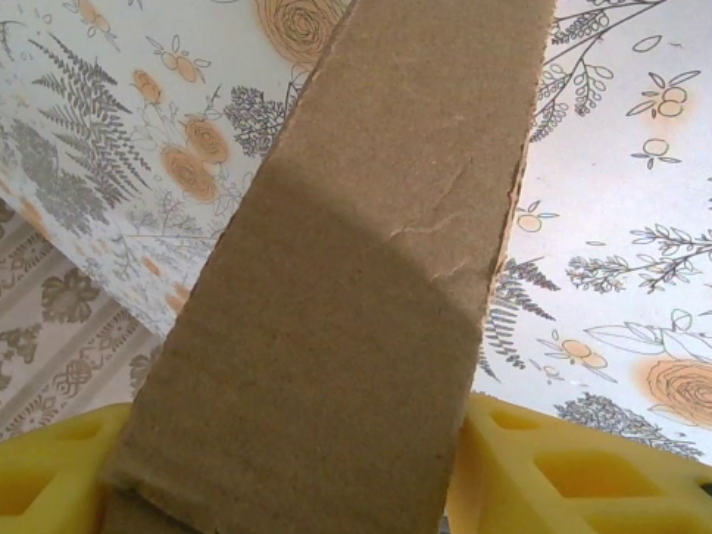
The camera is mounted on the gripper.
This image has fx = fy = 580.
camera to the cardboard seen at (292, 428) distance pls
roughly 73 mm
